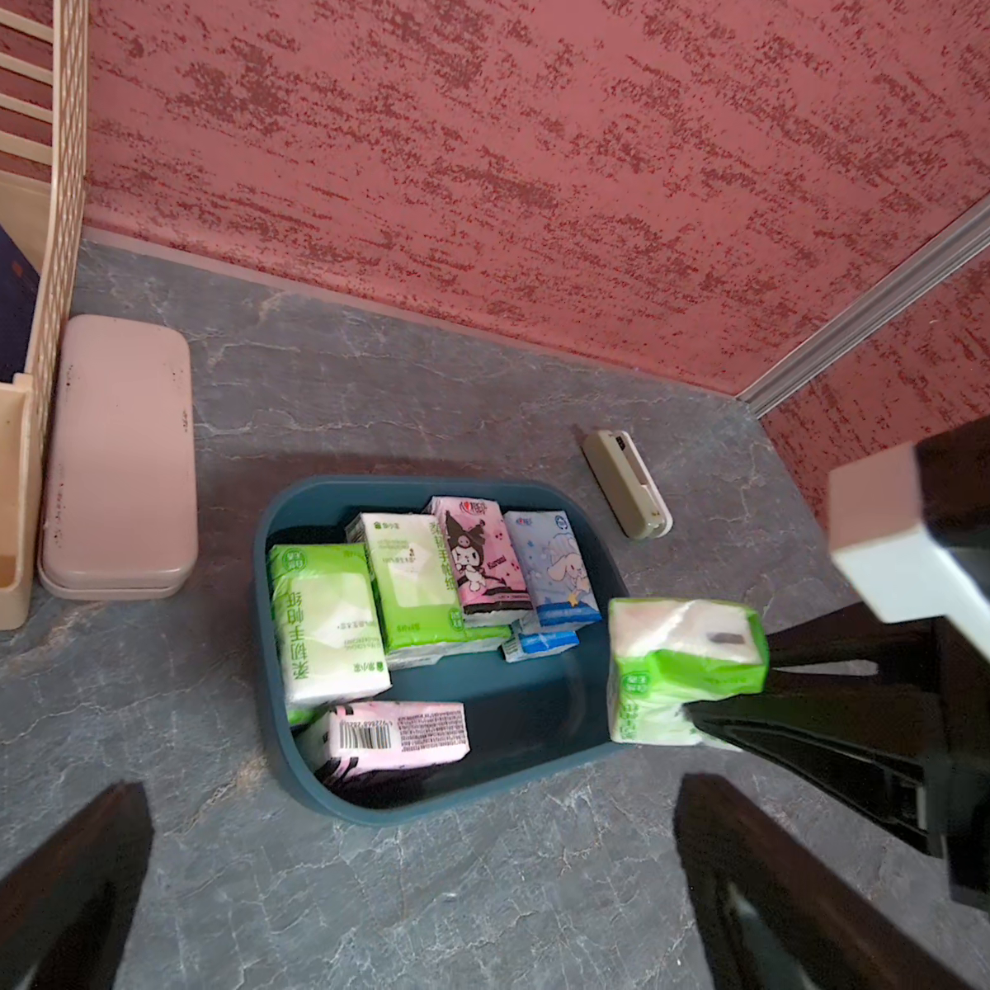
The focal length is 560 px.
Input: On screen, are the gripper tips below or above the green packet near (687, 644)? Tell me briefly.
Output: The gripper tips appear below the green packet near (687, 644) in the image.
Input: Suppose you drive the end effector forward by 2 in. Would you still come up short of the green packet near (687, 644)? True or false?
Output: true
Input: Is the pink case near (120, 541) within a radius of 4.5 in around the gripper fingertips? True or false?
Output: false
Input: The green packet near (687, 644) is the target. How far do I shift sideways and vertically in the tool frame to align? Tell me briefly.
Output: Go 3.8 in to the right and 1.8 in down.
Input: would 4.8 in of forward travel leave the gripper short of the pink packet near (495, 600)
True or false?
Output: true
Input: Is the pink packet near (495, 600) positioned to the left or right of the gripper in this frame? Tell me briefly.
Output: Right!
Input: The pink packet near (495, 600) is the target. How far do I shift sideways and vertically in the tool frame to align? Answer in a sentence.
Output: The gripper should go 1.9 in to the right and 4.4 in down.
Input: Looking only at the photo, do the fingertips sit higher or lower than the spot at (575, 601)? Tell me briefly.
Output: In the photo, the fingertips appear lower than the spot at (575, 601).
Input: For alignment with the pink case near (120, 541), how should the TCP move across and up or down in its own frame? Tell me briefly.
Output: You'd move 5.7 in to the left and 2.3 in down.
